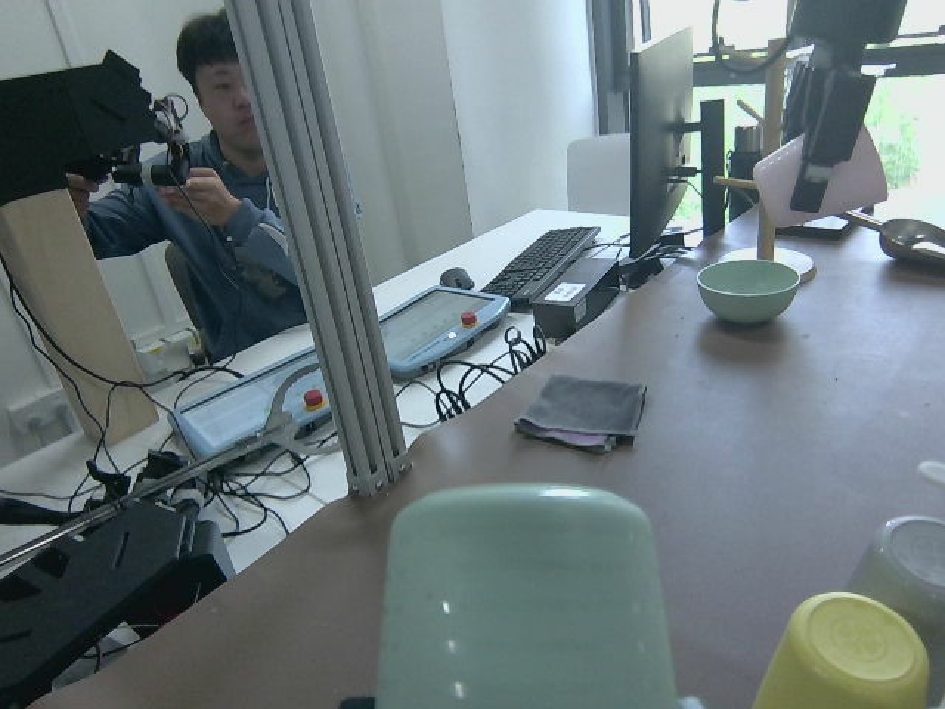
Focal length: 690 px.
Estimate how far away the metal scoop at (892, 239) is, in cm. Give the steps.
Physical size: about 6.5 cm
Edges: (890, 255), (896, 219)
Apparent size = sqrt((896 - 890)^2 + (255 - 219)^2) = 36 px
Depth = focal length * physical size / apparent size = 690 * 6.5 / 36 = 124.6 cm
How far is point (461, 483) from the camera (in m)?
0.80
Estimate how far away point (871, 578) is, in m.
0.40
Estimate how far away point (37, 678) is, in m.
0.57
